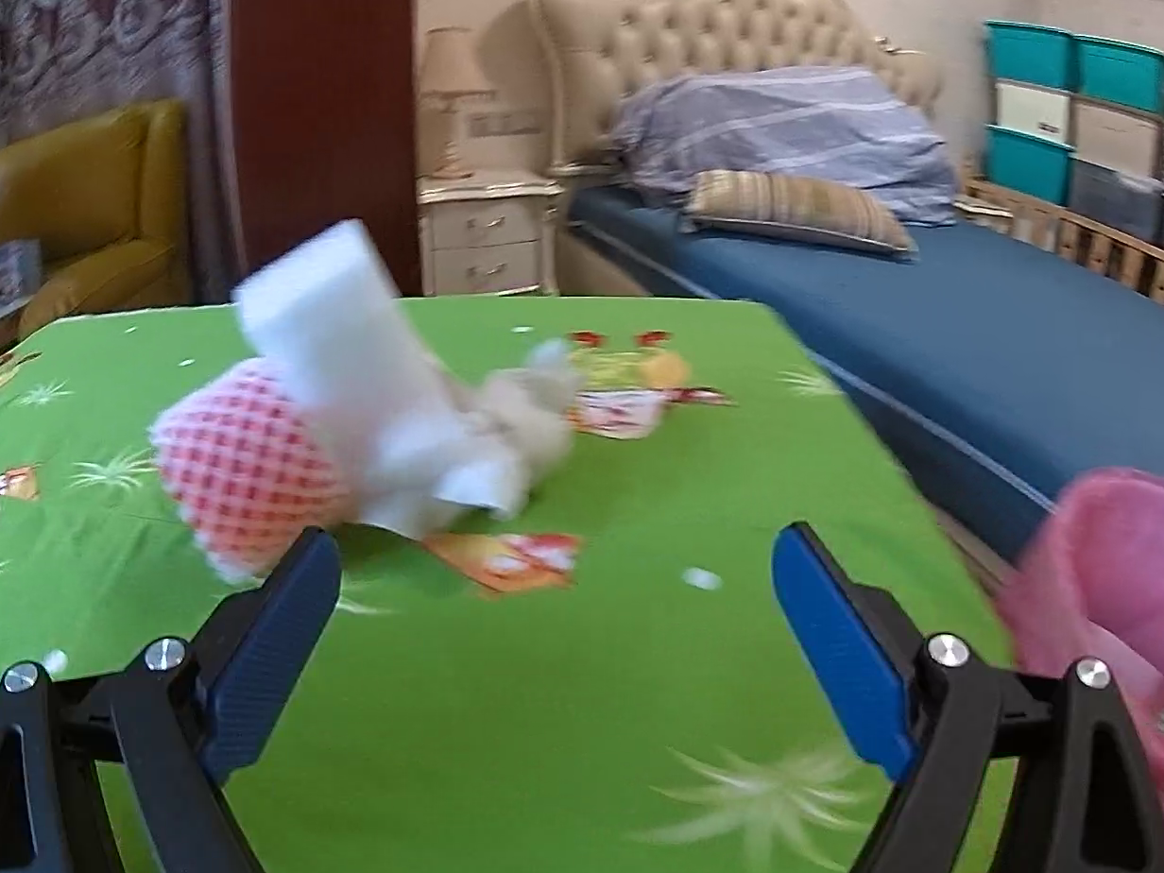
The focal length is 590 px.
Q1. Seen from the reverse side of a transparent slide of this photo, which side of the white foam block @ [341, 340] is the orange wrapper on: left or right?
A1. Left

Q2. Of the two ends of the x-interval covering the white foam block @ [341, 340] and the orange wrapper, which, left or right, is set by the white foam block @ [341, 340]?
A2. Left

